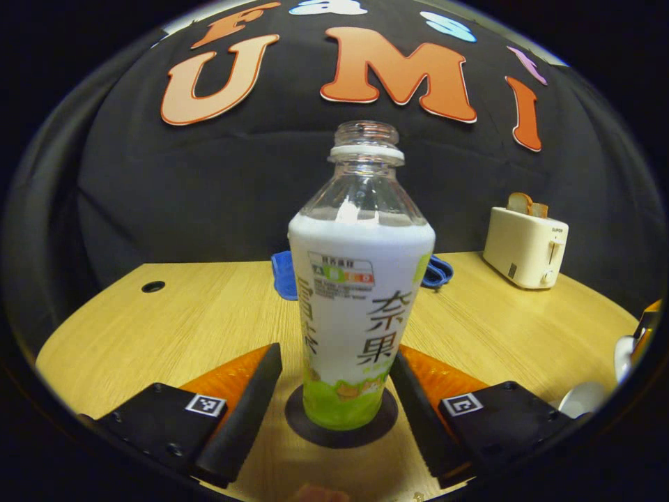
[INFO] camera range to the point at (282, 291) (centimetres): 34.1
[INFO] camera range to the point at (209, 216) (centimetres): 40.1
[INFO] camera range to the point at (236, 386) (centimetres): 8.7
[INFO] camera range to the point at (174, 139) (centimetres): 31.9
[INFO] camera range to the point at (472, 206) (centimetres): 43.3
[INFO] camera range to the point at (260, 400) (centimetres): 9.0
